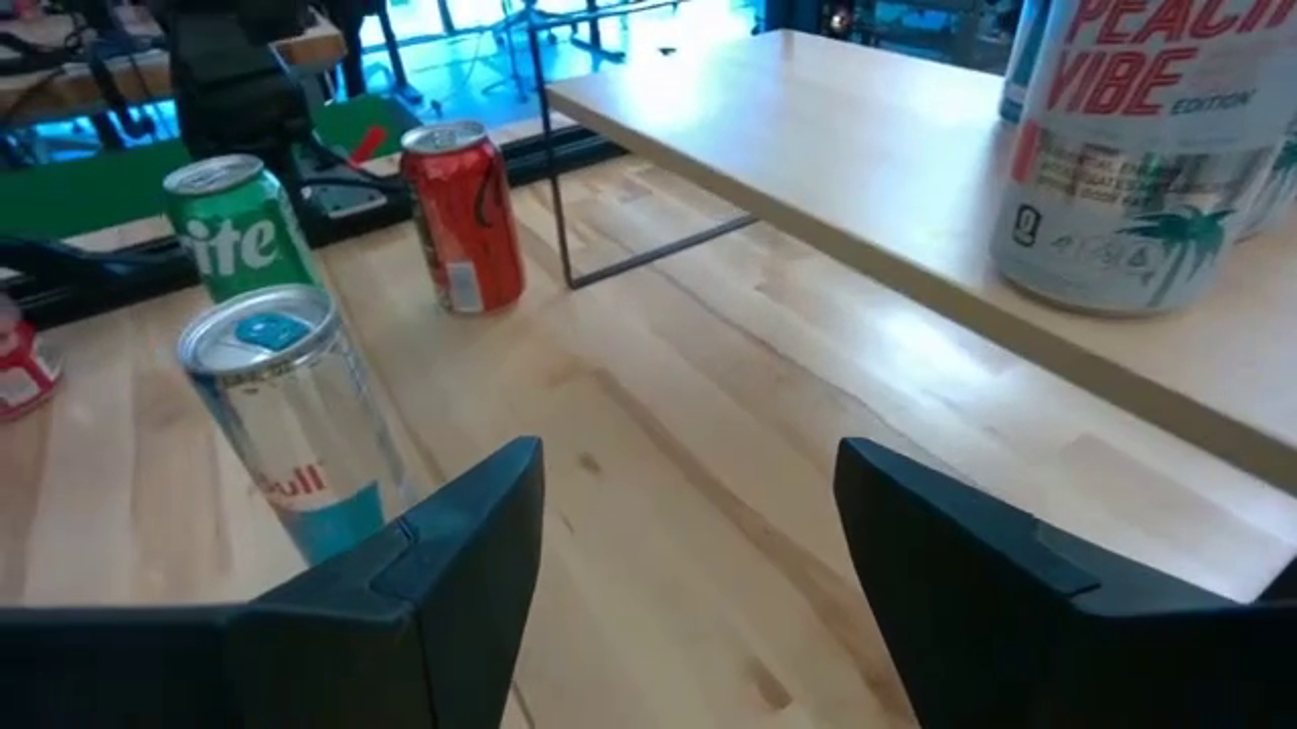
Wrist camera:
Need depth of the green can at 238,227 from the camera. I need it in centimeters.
about 38.4 centimeters
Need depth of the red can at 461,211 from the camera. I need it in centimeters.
about 41.7 centimeters
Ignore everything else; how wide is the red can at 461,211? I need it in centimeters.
about 6.1 centimeters
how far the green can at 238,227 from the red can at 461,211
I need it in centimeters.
about 12.8 centimeters
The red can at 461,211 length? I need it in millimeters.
about 126 millimeters
